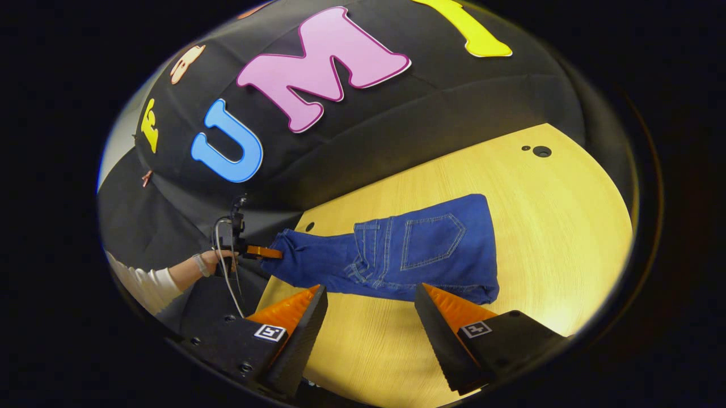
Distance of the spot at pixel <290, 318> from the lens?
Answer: About 9.0 centimetres
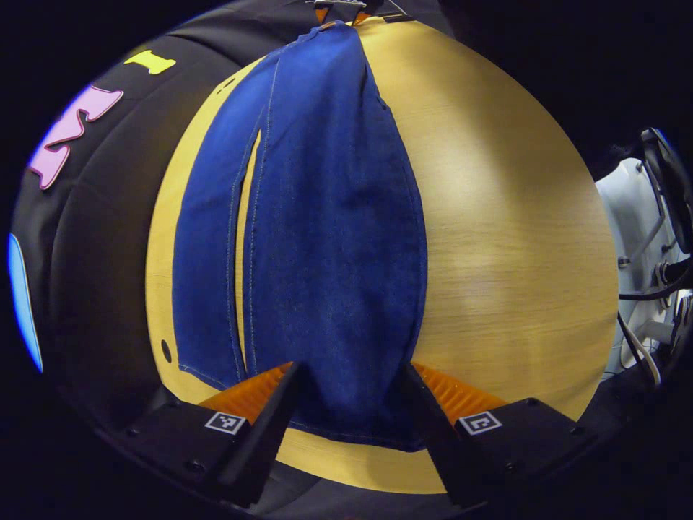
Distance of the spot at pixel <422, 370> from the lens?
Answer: About 10.6 centimetres
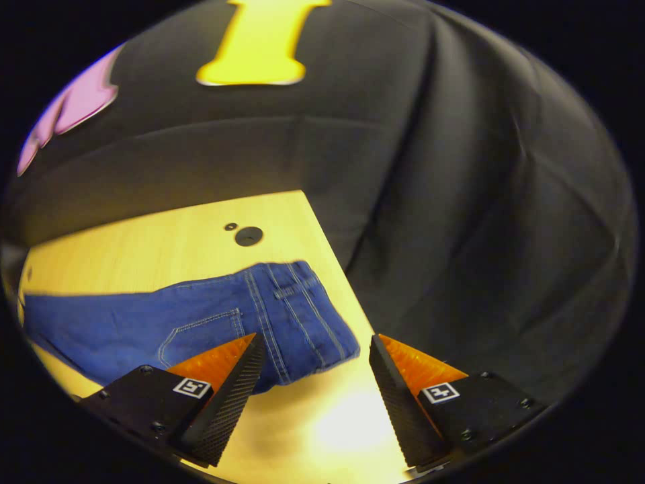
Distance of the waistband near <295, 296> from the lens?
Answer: About 26.6 centimetres
